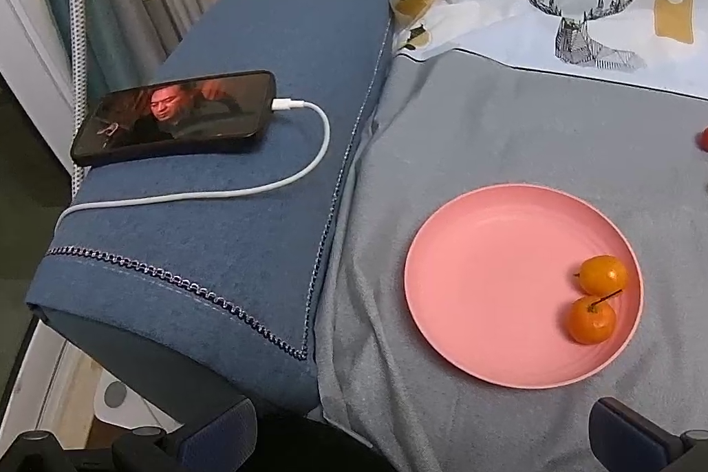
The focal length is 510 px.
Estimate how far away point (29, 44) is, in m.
0.71
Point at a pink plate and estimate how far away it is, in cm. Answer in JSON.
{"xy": [481, 265], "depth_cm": 43.9}
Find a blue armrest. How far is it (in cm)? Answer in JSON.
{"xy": [248, 231], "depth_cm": 31.9}
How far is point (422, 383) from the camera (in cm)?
38.0
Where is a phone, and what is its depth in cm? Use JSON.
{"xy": [175, 118], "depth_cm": 32.8}
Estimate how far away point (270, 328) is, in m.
0.32
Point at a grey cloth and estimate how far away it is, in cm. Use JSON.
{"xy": [509, 128], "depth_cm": 54.3}
